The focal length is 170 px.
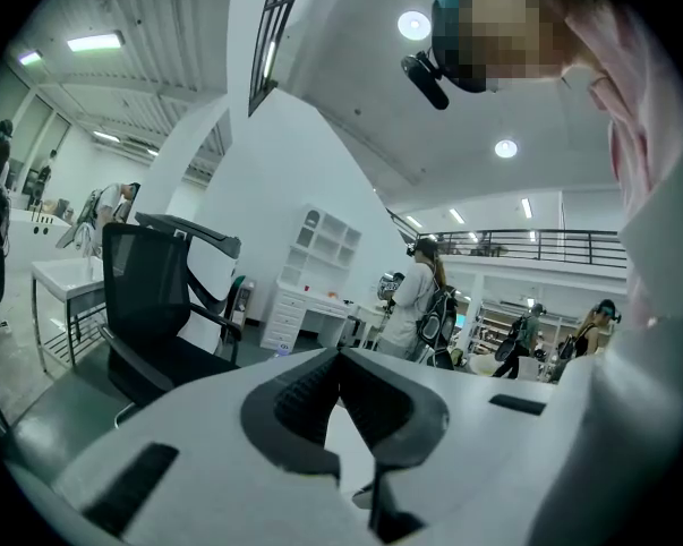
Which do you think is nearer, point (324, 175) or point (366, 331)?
point (324, 175)

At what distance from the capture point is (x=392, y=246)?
10.511 feet

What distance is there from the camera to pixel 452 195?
16.524 ft

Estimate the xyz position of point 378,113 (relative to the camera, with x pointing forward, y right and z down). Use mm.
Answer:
(3739, 1124, -4578)

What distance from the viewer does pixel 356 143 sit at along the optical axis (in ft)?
16.754

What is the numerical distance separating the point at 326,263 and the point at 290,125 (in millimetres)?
2231

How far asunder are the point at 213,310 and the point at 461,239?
252.45 inches

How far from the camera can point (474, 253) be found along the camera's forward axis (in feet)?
14.859

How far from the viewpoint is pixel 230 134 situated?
5.059ft

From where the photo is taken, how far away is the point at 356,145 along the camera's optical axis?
201.99 inches

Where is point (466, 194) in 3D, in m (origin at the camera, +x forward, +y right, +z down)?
(4.723, 4.242, -2.613)

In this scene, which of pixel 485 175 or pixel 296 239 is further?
pixel 485 175

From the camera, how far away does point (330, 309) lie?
82.79 inches

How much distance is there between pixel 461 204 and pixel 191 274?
23.876ft

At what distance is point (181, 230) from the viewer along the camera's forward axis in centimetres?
70.5

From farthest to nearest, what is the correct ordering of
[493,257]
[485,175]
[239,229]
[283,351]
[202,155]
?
[485,175] > [493,257] > [202,155] > [239,229] > [283,351]

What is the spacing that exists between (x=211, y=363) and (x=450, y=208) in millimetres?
7360

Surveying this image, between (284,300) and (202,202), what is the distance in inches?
65.33

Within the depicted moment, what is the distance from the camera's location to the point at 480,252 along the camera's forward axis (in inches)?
170.84

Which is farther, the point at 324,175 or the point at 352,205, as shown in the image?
the point at 352,205

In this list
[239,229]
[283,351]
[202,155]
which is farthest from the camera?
[202,155]

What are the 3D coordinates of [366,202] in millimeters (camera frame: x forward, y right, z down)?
(2796, 437, -1225)

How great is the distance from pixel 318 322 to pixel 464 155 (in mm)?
6117
